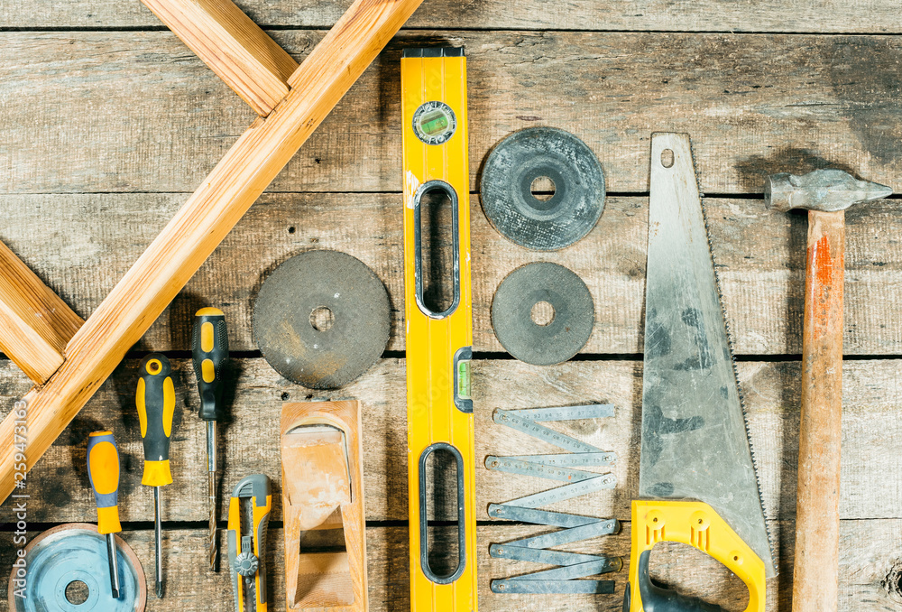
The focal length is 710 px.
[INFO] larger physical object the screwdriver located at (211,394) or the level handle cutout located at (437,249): the screwdriver
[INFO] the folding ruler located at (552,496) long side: 0.169 m
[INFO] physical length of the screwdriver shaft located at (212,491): 0.131 m
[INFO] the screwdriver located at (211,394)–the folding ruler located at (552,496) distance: 0.318 m
